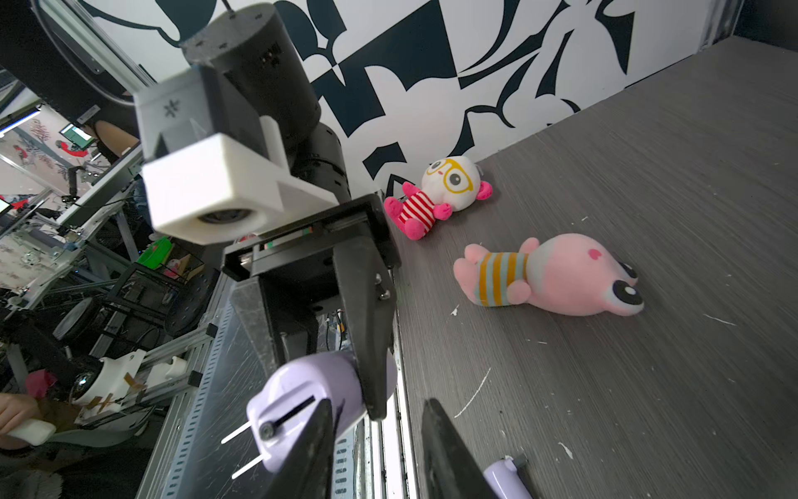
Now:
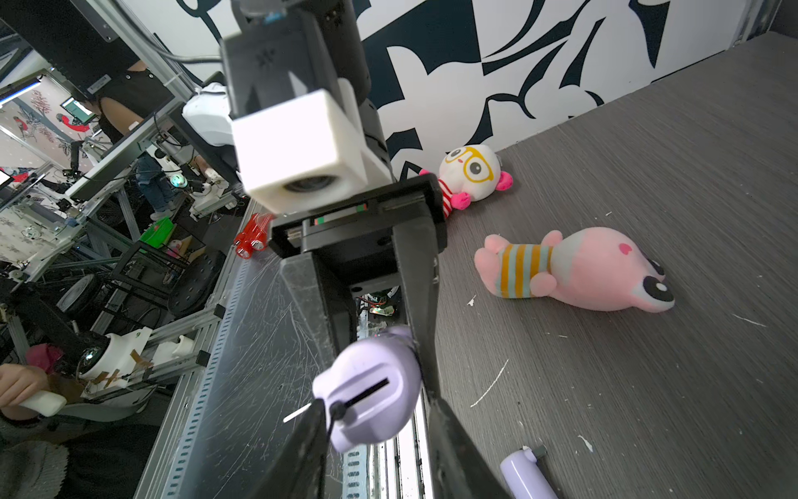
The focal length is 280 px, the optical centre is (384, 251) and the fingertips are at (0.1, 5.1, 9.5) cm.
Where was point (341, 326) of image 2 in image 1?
[295, 346]
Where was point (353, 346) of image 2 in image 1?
[286, 366]
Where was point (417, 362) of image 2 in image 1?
[356, 378]
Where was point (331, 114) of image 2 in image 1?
[228, 155]
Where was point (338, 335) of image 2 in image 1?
[288, 355]
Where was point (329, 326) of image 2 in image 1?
[275, 347]
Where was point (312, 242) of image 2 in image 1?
[260, 266]
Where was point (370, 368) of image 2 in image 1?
[297, 387]
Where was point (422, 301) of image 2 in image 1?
[361, 317]
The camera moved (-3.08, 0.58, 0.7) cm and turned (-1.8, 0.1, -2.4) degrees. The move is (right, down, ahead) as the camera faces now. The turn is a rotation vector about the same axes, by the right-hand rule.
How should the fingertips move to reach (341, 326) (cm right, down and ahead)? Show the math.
In image 1: (295, 346)
Lens distortion: small
Without the rotation = (295, 346) rotated by (1.8, -0.1, 2.4) degrees = (292, 333)
Parallax in x = 292 - 341 = -49 px
Pixels from centre = 292 - 384 = -92 px
Depth = (focal length * move right - pixels from centre * move ahead) / parallax = (280 * (-3.08) - (-92) * 0.7) / (-49) = (-862.4 - (-64.4)) / (-49) = -798 / (-49) = 16.3 cm
Right of the camera ~ -2.5 cm
Down from the camera ~ 4.1 cm
From the fingertips = (right, down, depth) - fingertips = (-2.5, 4.1, 16.3) - (0.1, 5.1, 9.5) = (-2.6, -1.0, 6.8) cm
Between the fingers? no
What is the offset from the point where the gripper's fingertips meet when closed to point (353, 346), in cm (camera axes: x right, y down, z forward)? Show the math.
In image 1: (286, 366)
Lens distortion: small
Without the rotation = (286, 366) rotated by (1.8, -0.1, 2.4) degrees = (282, 352)
Parallax in x = 282 - 353 = -71 px
Pixels from centre = 282 - 384 = -102 px
Depth = (focal length * move right - pixels from centre * move ahead) / parallax = (280 * (-3.08) - (-102) * 0.7) / (-71) = (-862.4 - (-71.4)) / (-71) = -791 / (-71) = 11.1 cm
Right of the camera ~ -1.2 cm
Down from the camera ~ 3.5 cm
From the fingertips = (right, down, depth) - fingertips = (-1.2, 3.5, 11.1) - (0.1, 5.1, 9.5) = (-1.3, -1.6, 1.6) cm
Between the fingers? no
